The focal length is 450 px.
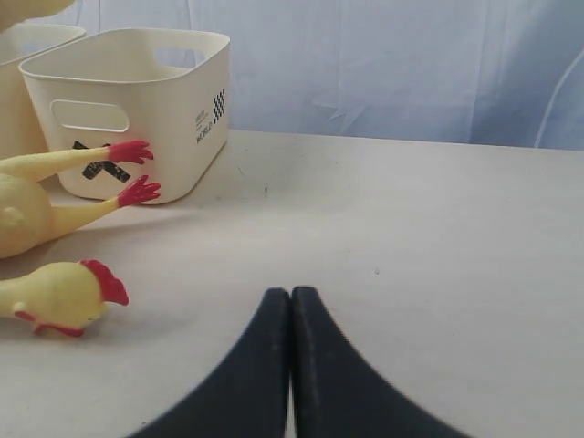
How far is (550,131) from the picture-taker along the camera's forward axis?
694 mm

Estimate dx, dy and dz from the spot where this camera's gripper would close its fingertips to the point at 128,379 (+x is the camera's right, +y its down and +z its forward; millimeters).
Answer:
(-110, 90, 189)

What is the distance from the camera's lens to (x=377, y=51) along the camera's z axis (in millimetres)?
694

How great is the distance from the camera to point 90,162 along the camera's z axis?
0.470 meters

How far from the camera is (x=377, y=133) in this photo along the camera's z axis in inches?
29.69

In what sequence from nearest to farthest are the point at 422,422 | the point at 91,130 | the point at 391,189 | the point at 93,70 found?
the point at 422,422, the point at 91,130, the point at 391,189, the point at 93,70

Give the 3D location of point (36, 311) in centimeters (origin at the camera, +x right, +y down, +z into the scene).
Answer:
(-17.5, 7.7, 31.3)

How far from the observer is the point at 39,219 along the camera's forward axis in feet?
1.312

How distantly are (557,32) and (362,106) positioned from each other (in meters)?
0.287

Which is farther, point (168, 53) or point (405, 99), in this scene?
point (405, 99)

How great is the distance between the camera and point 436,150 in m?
0.634

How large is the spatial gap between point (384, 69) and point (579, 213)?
346 millimetres

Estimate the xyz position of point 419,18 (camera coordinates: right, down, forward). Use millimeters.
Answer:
(187, -264, 660)

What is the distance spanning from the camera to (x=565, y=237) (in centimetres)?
45.9

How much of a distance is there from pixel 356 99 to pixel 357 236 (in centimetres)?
34.9

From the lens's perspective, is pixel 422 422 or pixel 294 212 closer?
pixel 422 422

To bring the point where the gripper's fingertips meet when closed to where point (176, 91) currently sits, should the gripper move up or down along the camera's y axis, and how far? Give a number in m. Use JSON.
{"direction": "up", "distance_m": 0.138}

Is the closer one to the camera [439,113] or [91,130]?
[91,130]

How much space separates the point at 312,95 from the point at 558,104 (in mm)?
371

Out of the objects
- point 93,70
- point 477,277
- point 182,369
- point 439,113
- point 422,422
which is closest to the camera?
point 422,422

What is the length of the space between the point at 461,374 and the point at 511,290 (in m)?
0.112

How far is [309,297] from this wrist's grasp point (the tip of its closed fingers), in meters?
0.015

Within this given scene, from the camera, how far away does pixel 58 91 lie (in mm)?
431

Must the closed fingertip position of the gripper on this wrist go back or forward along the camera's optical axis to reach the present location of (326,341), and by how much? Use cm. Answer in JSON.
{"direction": "back", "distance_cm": 3.3}

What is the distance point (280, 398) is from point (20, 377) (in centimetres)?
31.3

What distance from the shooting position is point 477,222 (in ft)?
1.572

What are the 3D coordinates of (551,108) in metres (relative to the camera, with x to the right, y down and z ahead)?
(0.389, -0.137, 0.678)
